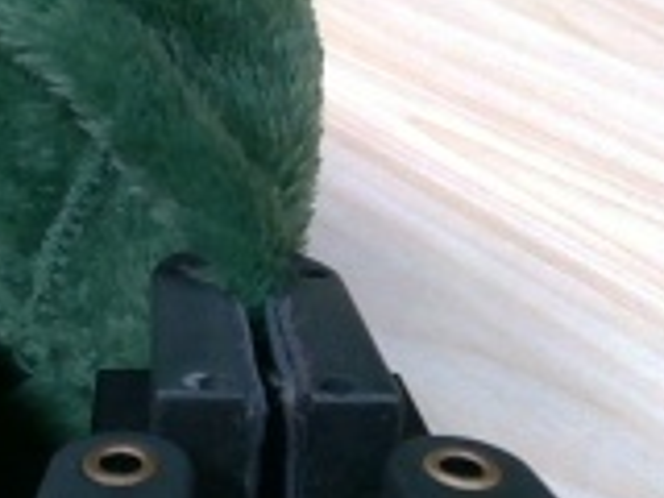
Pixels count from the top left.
Pixel (176, 147) is at a depth of 9.4 cm.
Along the camera's viewing axis, pixel (495, 375) is 22.2 cm out.
From the lens, pixel (404, 2) is about 30.9 cm away.
Seen from the camera, of pixel (180, 134) and pixel (56, 350) the further one is pixel (56, 350).
The distance from the camera to pixel (259, 454) is 7.7 cm.
Pixel (342, 421) is at a depth of 7.7 cm.
